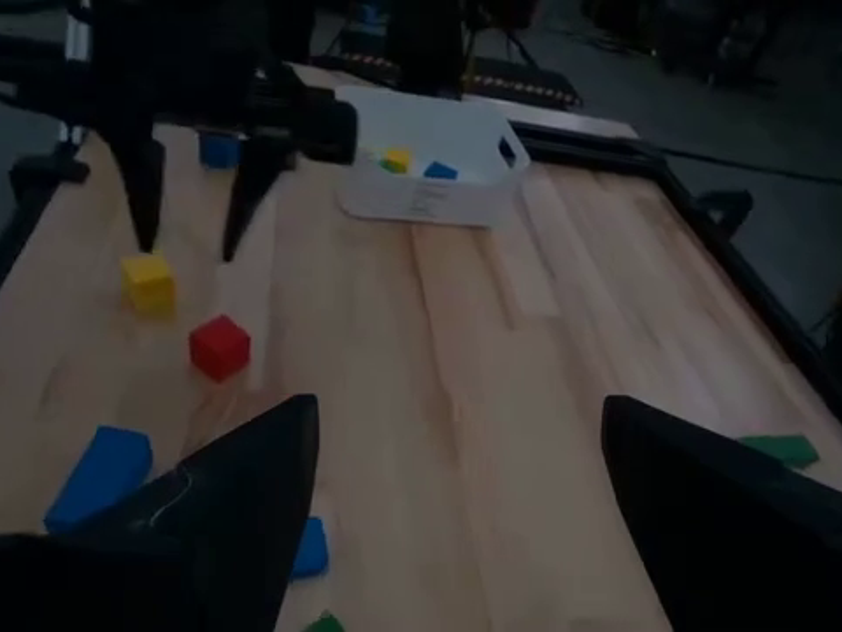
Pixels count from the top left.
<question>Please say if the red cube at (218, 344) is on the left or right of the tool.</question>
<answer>Confirmed: left.</answer>
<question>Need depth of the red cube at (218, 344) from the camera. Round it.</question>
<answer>Approximately 0.39 meters.</answer>
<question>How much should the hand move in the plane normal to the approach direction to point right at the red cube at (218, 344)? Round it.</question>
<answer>You'd move 0.14 meters to the left and 0.10 meters down.</answer>
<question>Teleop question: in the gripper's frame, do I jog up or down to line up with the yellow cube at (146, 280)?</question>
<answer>Move the gripper down.</answer>
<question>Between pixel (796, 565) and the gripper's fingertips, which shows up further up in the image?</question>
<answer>The gripper's fingertips are further up in the image.</answer>
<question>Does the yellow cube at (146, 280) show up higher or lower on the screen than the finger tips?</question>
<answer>The yellow cube at (146, 280) is higher in the image.</answer>
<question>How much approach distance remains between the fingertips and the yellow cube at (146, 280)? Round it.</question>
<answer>Roughly 0.31 meters.</answer>
